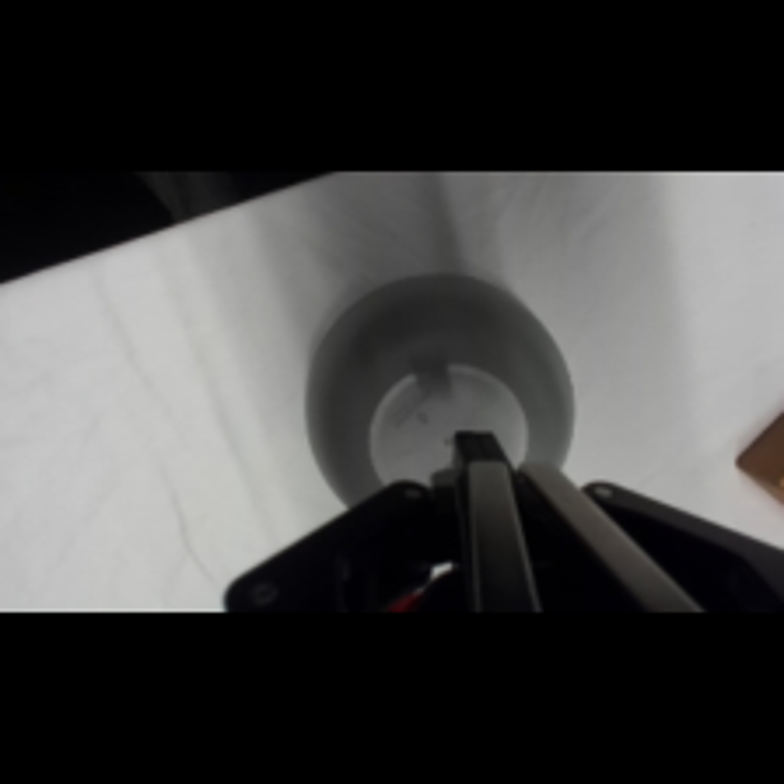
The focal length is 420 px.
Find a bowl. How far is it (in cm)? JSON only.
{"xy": [439, 404], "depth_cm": 21.9}
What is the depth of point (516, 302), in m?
0.26
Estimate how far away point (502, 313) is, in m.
0.24
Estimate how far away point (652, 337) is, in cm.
27.5
